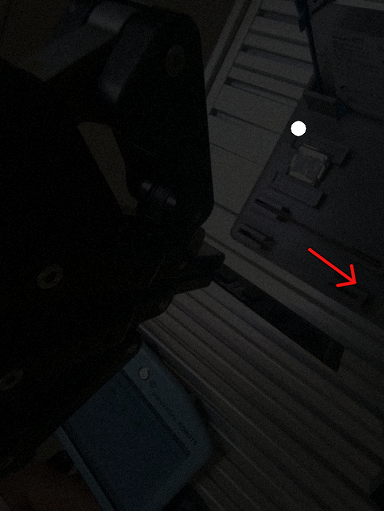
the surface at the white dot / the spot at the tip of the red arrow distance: 17.0 cm.
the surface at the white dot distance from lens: 33.5 cm.
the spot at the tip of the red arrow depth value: 30.8 cm.
